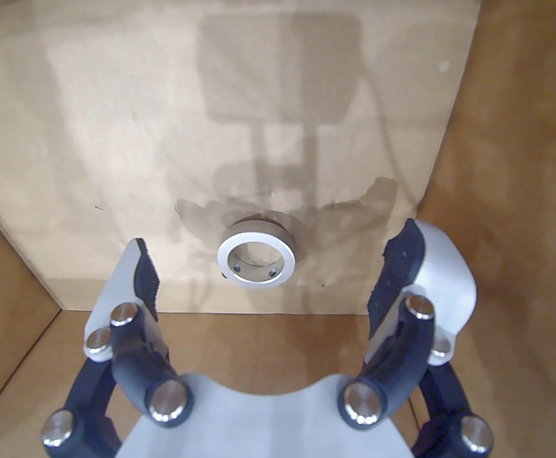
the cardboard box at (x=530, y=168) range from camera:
8.1 cm.
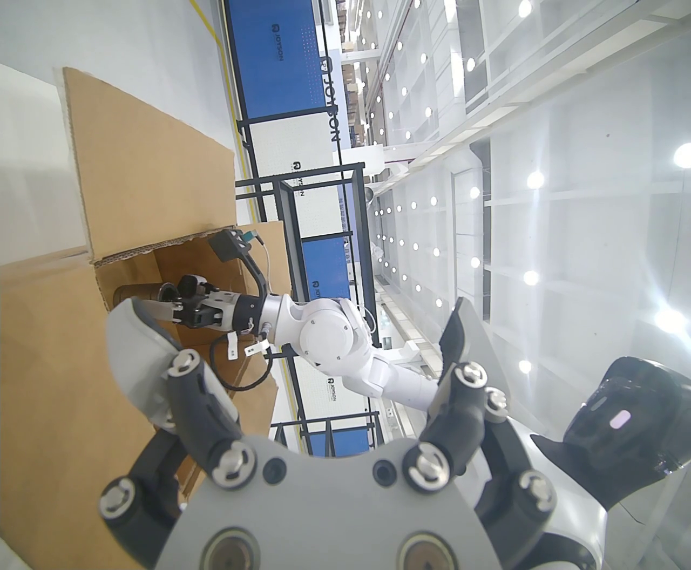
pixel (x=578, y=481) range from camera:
38.3 cm.
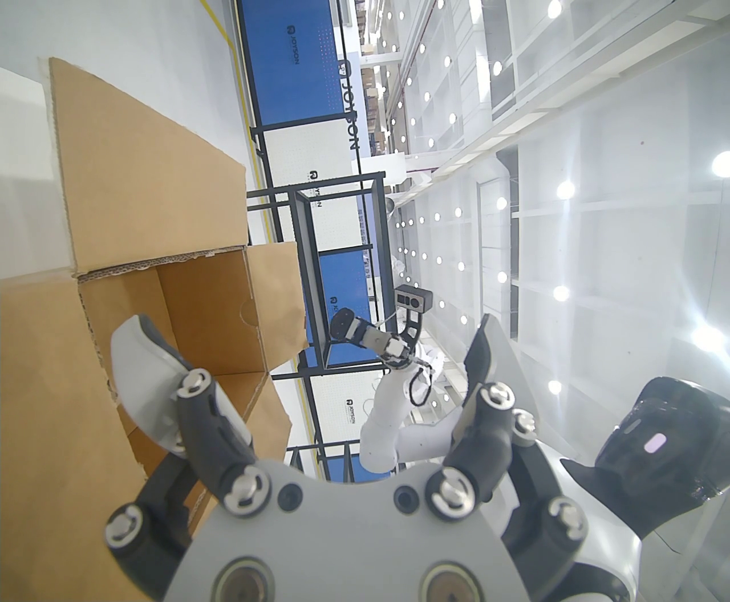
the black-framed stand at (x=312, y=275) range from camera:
121.5 cm.
